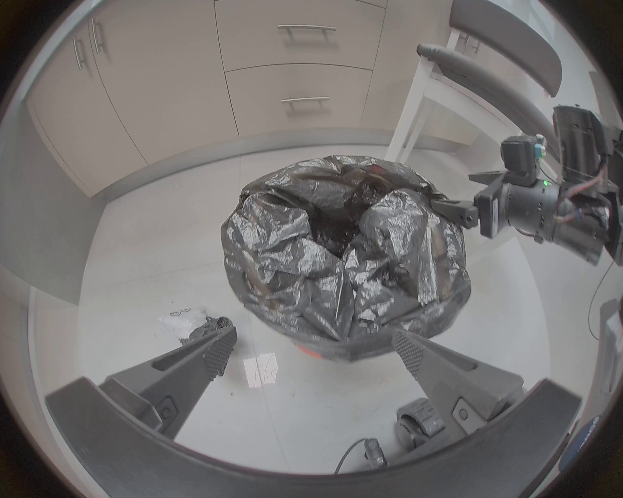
[request] Guess how far the surface at 180,247 is from the lens.
[reply] 0.416 m.
[request] Which one is less deep in the scene, the surface at 382,164 or the surface at 206,206?
[reply] The surface at 382,164.
[request] What's the distance from my viewpoint to the surface at 252,378?
[reply] 0.290 m.
[request] Which is further off, the surface at 261,239 or the surface at 357,178?
[reply] The surface at 357,178.
[request] Please estimate how far the surface at 357,167 lies from the surface at 206,206.
[reply] 0.498 m.
[request] Estimate the camera's range to the surface at 357,167.
[reply] 0.191 m.
